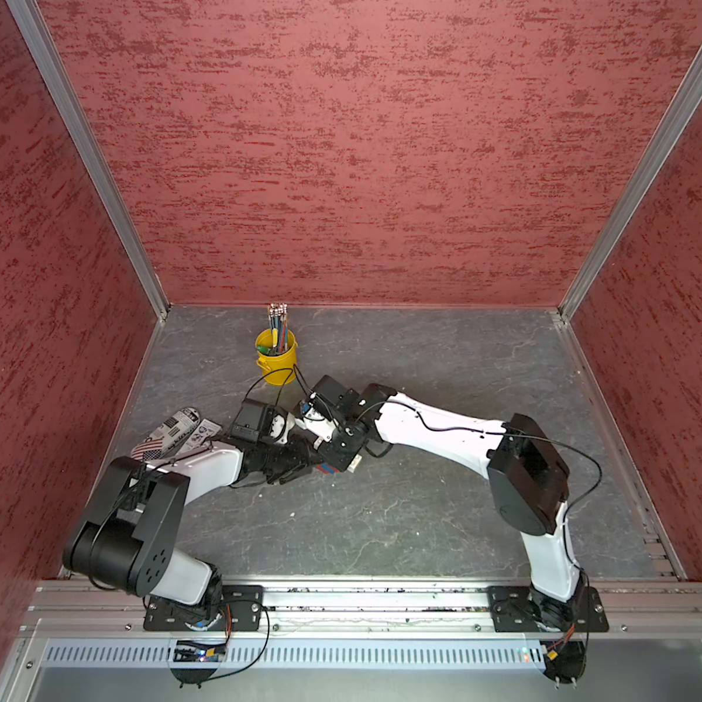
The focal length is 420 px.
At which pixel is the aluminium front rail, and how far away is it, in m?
(298, 611), 0.766 m
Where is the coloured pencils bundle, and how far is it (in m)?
(279, 321), 0.975 m
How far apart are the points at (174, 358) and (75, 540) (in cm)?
71.9
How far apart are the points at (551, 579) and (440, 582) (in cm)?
22.8
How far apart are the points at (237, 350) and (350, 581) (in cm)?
63.1
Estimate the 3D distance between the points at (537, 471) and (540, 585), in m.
0.238
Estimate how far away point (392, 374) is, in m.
1.089
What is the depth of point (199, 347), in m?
1.142
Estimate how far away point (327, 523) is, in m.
0.854
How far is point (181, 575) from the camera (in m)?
0.576
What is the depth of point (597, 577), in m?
0.800
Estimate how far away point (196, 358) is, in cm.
111.9
